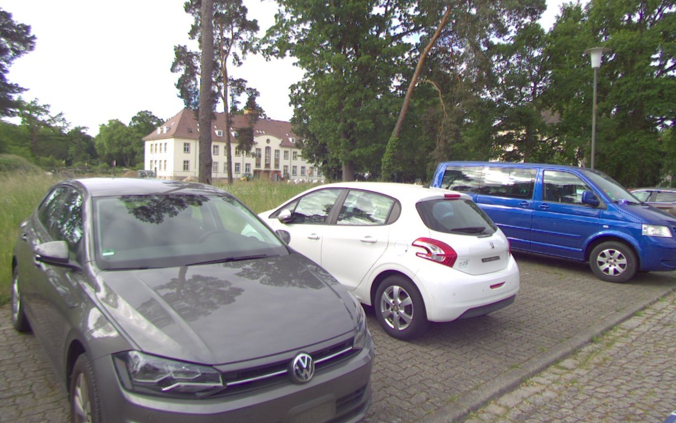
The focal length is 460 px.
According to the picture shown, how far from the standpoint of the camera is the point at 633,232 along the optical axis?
778cm

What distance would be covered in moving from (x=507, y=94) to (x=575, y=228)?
136 ft

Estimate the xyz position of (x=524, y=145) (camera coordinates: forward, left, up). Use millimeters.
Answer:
(44142, -17511, 6076)

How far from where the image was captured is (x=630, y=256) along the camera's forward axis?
7.87m

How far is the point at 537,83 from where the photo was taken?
45.5 metres

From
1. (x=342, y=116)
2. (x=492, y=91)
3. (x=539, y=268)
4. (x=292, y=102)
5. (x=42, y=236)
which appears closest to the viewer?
(x=42, y=236)

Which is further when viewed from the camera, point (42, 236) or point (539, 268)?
point (539, 268)

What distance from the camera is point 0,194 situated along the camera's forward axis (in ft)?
31.7

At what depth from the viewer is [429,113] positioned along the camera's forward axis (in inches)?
1502

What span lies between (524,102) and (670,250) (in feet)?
120

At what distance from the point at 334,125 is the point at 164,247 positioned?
37.9 metres

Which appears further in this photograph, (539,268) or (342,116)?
(342,116)

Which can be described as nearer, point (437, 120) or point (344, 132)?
point (437, 120)

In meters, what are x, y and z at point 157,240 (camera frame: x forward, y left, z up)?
(4.10, 1.64, -0.25)

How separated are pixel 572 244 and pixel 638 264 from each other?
1.02 m

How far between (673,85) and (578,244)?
153ft

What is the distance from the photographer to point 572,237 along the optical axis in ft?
27.8

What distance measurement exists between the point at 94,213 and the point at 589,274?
8162mm

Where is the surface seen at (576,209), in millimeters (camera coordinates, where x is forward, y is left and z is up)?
(8418, -4227, 44)

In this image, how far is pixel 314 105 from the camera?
1641 inches

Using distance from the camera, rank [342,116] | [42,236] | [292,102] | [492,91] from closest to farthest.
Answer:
[42,236] → [342,116] → [492,91] → [292,102]

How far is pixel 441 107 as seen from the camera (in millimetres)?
37417

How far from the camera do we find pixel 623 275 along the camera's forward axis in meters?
7.95
